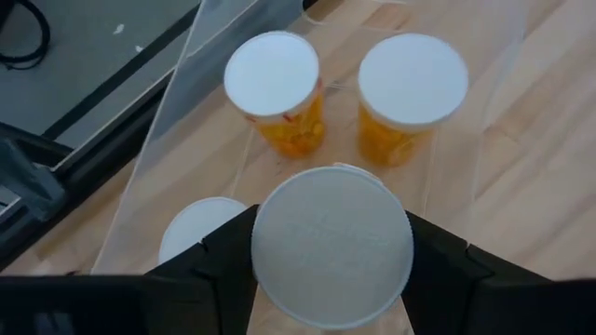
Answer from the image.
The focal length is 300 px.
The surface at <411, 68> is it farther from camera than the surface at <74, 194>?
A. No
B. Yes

A

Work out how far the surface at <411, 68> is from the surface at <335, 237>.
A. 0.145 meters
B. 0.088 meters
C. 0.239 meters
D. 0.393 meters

B

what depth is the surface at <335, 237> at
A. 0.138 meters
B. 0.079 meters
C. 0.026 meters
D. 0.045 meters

B

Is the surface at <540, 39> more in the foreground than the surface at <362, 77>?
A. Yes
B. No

B

